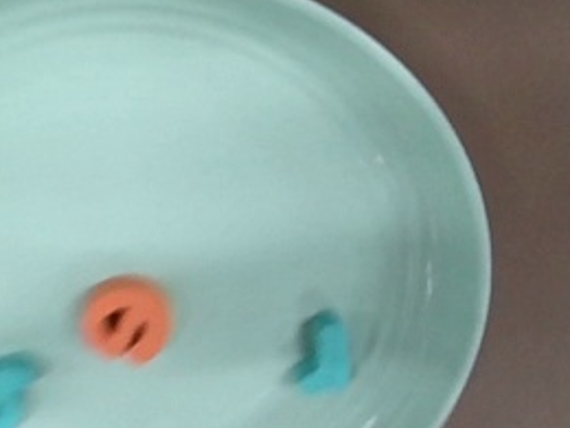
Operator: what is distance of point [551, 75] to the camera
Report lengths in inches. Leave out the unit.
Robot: 9.7
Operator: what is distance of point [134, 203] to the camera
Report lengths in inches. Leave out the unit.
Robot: 9.2
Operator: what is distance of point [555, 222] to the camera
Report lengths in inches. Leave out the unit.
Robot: 10.6
